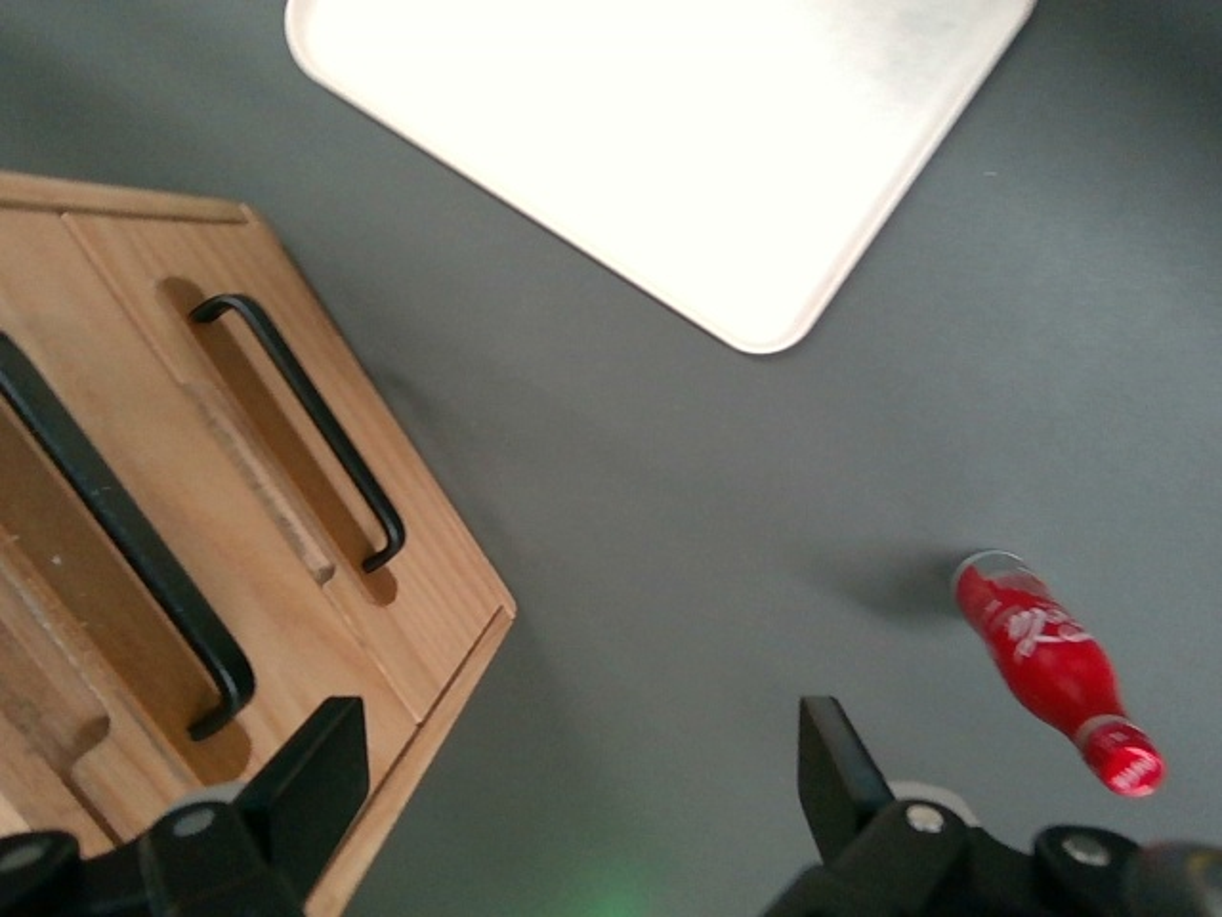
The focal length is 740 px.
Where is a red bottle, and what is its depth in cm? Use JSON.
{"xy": [1051, 669], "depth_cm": 37.9}
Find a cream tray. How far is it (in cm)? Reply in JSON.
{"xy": [650, 134], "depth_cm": 45.5}
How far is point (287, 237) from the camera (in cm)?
50.9
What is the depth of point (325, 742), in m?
0.125
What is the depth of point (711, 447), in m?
0.506
